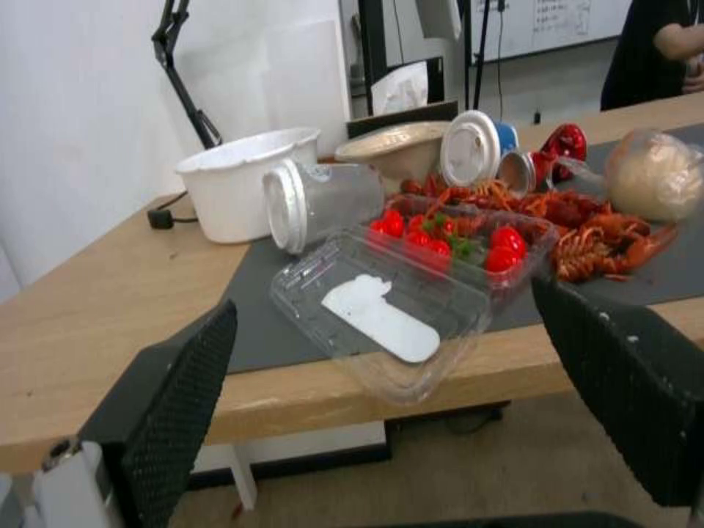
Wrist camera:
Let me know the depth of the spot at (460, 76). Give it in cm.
260.9 cm
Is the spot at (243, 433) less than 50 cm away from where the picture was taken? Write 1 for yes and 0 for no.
1
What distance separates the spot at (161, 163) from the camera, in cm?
83.2 cm
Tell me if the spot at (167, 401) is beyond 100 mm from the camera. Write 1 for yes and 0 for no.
0
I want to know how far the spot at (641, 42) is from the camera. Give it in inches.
60.8 in
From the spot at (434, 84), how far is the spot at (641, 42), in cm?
122.7 cm
